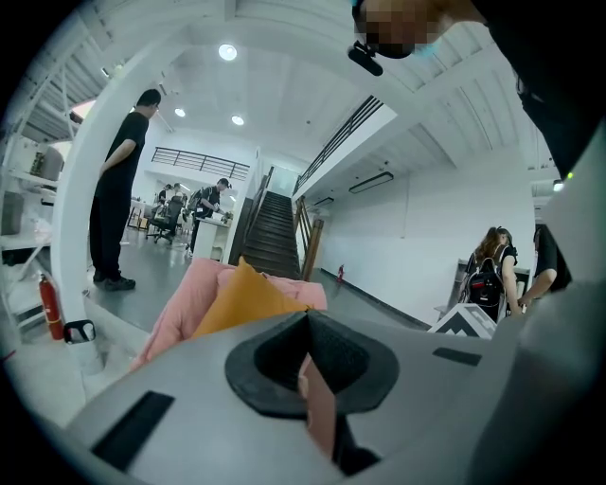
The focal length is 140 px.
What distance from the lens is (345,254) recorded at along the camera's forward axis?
3.762m

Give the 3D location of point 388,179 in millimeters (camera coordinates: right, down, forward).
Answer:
(1466, -1076, 2153)

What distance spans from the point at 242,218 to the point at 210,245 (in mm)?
682

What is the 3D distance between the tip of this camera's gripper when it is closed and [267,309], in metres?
0.382

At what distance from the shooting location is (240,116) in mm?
4212

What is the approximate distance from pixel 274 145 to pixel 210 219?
17.643 feet

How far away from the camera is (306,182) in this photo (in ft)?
14.036

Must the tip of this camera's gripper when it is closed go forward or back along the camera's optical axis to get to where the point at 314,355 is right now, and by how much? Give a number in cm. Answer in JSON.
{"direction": "back", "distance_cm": 1.9}

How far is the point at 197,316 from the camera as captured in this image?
0.409 m

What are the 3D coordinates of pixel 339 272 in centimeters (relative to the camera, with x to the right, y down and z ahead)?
(92.1, 80.1, 360.3)

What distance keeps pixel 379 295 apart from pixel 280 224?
3134mm

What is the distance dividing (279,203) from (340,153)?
340.7cm

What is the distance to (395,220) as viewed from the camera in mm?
2434

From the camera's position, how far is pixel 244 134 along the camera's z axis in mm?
5163

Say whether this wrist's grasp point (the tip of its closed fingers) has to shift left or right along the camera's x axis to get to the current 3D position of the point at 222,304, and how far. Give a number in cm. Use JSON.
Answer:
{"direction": "left", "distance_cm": 24.8}

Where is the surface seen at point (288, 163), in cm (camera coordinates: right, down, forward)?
(-73.2, -366.8, 619.3)

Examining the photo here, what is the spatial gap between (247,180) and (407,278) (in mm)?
3108

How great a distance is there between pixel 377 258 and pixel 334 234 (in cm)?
197.4

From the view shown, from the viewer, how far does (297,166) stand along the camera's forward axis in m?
6.275

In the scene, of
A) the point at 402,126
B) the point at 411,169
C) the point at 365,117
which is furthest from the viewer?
the point at 411,169

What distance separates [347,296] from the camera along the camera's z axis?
2966 mm

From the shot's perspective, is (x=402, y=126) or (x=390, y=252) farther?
(x=390, y=252)

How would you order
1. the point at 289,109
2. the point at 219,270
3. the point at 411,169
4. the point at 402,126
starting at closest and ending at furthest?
the point at 219,270, the point at 402,126, the point at 411,169, the point at 289,109

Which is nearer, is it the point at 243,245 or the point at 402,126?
the point at 402,126

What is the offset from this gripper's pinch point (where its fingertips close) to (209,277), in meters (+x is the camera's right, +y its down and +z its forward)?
(-0.396, 0.093, 0.408)

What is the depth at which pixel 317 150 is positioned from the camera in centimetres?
555.8

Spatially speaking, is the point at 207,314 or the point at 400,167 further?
the point at 400,167
